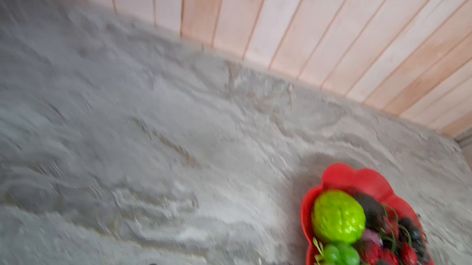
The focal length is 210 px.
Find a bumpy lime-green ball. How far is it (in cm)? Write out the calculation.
Position in the image: (339, 216)
Edge pixels: (311, 215), (364, 218)
Span in the image = sqrt((364 - 311)**2 + (218 - 215)**2) = 53 px
Physical span ~ 7.2 cm
Distance = focal length * physical span / span in the image = 210 * 7.2 / 53 = 28.5 cm
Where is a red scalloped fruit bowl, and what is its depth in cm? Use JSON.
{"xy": [341, 177], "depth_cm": 36.1}
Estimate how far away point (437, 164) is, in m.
0.585
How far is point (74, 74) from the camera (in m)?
0.312
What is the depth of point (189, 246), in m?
0.274
